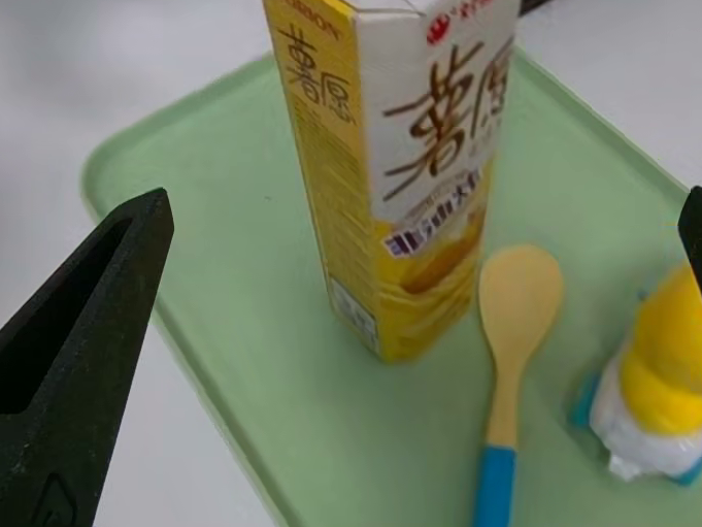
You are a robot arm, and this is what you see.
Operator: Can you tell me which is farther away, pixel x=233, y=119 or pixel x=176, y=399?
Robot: Pixel x=233, y=119.
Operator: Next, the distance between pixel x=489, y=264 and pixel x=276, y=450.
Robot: ~5.5 inches.
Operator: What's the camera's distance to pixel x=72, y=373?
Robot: ~3.2 inches.
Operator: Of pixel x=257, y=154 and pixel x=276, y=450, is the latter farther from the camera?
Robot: No.
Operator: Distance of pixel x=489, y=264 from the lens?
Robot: ~13.5 inches.
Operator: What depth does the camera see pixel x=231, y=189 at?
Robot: ~15.2 inches.
